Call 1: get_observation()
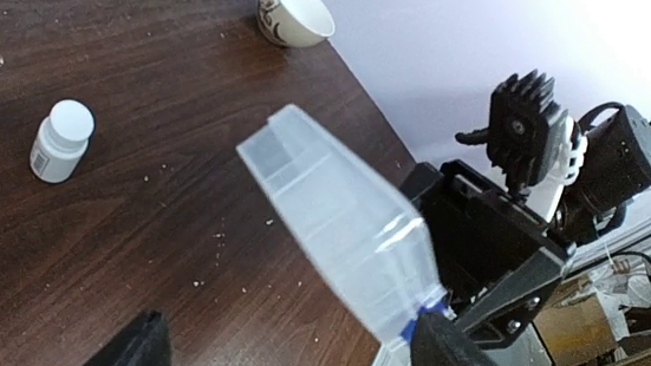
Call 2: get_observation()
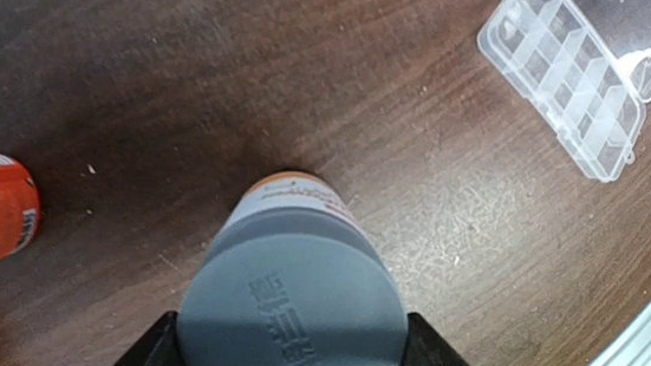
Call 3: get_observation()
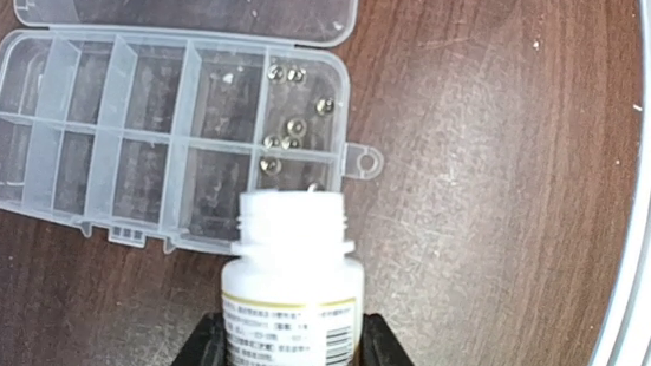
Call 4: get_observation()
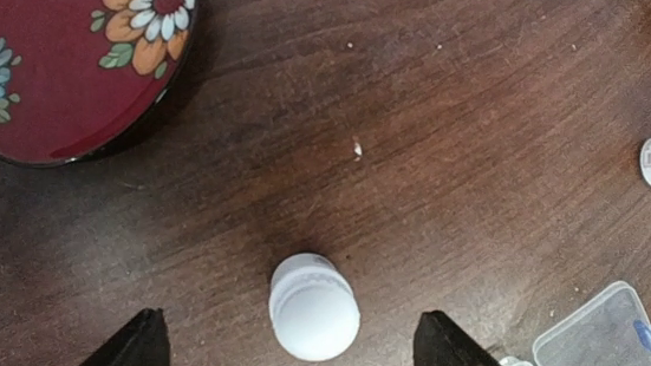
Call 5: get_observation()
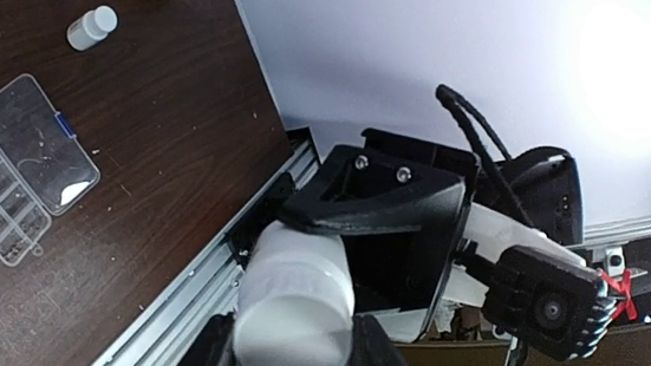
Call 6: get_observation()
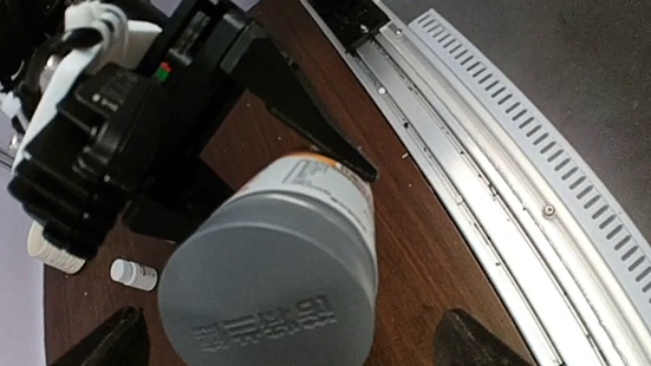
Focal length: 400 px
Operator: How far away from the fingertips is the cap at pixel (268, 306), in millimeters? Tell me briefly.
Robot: Looks like 21 millimetres.
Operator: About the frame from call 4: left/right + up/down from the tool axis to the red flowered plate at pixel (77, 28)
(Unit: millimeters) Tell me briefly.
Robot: Jog 117 millimetres left and 58 millimetres up.
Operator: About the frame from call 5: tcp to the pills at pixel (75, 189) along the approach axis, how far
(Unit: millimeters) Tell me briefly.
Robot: 241 millimetres forward.
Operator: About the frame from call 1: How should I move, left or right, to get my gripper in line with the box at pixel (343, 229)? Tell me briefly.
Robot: That's right.
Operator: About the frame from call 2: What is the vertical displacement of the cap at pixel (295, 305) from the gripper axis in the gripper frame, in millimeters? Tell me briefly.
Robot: 22 millimetres up in the wrist view.
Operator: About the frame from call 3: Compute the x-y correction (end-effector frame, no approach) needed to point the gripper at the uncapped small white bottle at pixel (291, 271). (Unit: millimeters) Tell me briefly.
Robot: Translate 0 millimetres left and 29 millimetres up.
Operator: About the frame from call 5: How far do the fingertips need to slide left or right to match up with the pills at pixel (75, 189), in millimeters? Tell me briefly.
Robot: About 222 millimetres left.
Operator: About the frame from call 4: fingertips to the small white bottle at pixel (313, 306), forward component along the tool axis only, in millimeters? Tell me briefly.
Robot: 24 millimetres forward.
